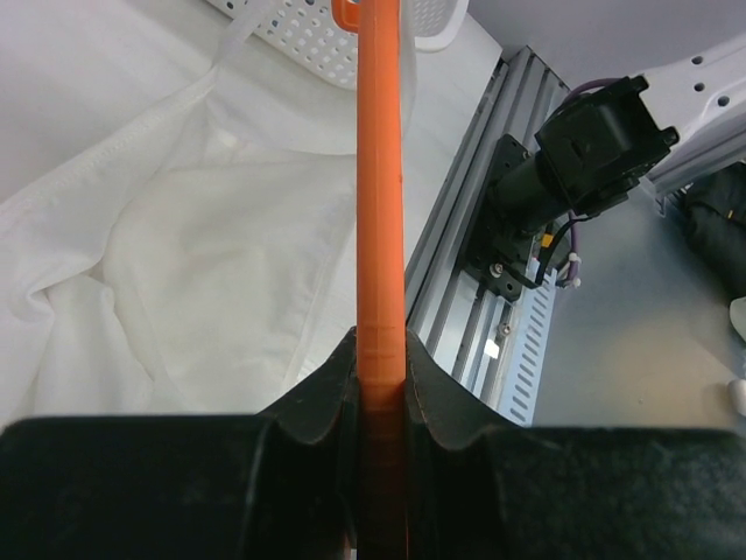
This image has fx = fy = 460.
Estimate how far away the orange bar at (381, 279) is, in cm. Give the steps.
Real size ~ 1.0 cm
Endpoints: (356, 280), (403, 279)
Size in pixels = sqrt((403 - 356)**2 + (280 - 279)**2) = 47 px
Distance = focal length * real size / size in pixels = 460 * 1.0 / 47 = 9.8 cm
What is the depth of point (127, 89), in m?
0.29
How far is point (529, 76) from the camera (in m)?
0.60
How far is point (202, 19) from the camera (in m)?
0.34
